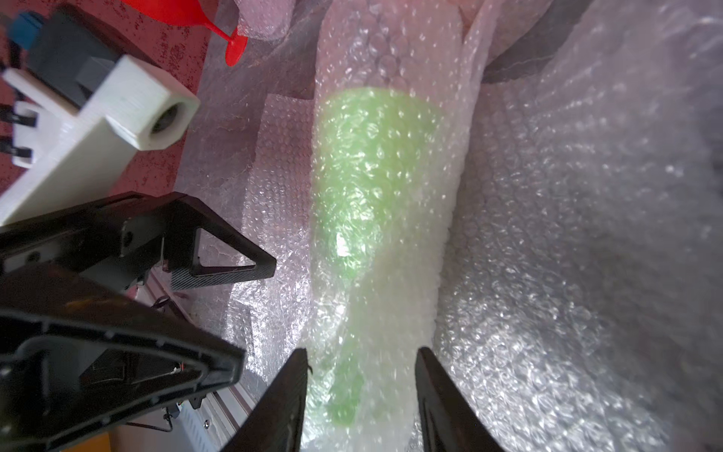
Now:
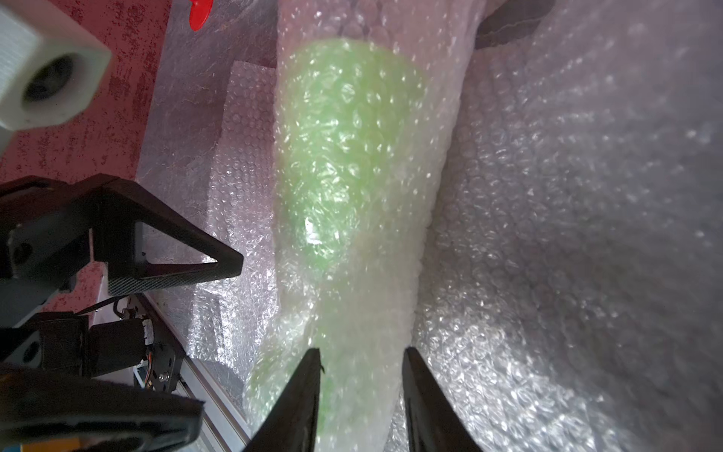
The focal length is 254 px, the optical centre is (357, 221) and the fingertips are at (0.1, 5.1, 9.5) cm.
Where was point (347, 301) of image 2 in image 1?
[372, 305]
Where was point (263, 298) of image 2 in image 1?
[292, 309]
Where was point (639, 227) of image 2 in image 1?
[641, 244]
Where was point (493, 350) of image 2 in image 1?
[513, 358]
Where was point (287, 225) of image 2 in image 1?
[322, 240]
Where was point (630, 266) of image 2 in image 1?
[637, 279]
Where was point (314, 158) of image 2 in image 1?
[345, 184]
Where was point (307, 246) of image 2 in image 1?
[338, 258]
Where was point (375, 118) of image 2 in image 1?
[395, 150]
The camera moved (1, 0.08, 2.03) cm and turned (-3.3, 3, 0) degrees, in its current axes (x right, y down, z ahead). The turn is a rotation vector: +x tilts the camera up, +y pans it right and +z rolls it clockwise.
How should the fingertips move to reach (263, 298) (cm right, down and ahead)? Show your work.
Match in image 1: (292, 309)
Lens distortion: small
Corrected for the turn = (292, 309) rotated by (3.3, -3, 0) degrees = (279, 294)
Parallax in x = 279 - 263 = 16 px
Pixels from centre = 279 - 357 = -78 px
Depth = (focal length * move right - pixels from centre * move ahead) / parallax = (254 * 1 - (-78) * 2.03) / 16 = (254 - (-158.34)) / 16 = 412.34 / 16 = 25.8 cm
Right of the camera ≈ -9.5 cm
Down from the camera ≈ 7.3 cm
From the fingertips = (right, down, depth) - fingertips = (-9.5, 7.3, 25.8) - (0.1, 5.1, 9.5) = (-9.6, 2.2, 16.3) cm
Between the fingers? no
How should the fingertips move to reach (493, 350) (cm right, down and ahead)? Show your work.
Match in image 1: (513, 358)
Lens distortion: small
Corrected for the turn = (513, 358) rotated by (3.3, -3, 0) degrees = (491, 336)
Parallax in y = 336 - 350 = -14 px
Pixels from centre = 336 - 221 = 115 px
Depth = (focal length * move down - pixels from centre * move ahead) / parallax = (254 * 0.08 - 115 * 2.03) / (-14) = (20.32 - 233.45) / (-14) = -213.13 / (-14) = 15.2 cm
Right of the camera ≈ 8.2 cm
Down from the camera ≈ 7.2 cm
From the fingertips = (right, down, depth) - fingertips = (8.2, 7.2, 15.2) - (0.1, 5.1, 9.5) = (8.1, 2.1, 5.7) cm
Between the fingers? no
